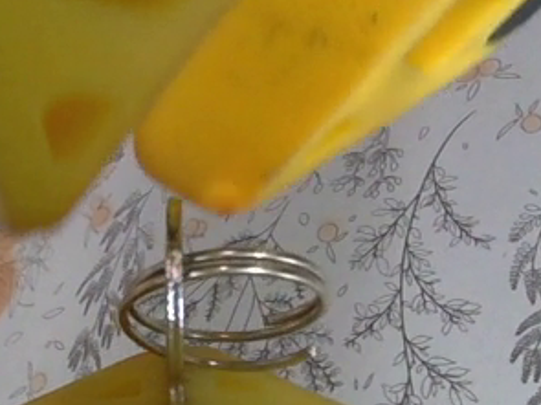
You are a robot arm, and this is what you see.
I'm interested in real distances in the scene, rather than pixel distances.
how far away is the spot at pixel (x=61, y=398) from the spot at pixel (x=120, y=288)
Approximately 26.3 cm
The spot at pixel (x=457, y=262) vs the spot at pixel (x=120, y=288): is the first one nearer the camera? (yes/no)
Yes
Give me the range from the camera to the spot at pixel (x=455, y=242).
Approximately 27.8 cm
